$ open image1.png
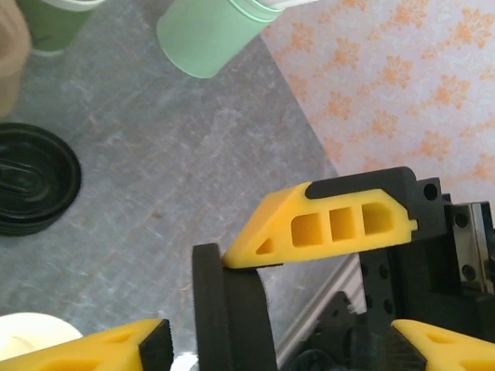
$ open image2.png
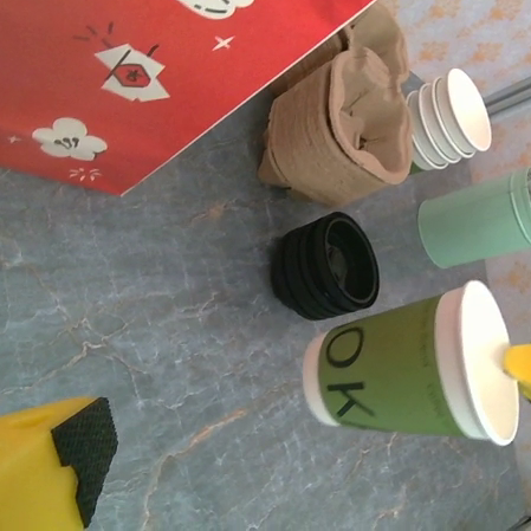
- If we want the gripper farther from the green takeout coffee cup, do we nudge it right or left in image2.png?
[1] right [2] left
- 2
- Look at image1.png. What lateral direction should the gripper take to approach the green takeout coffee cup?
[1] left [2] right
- 1
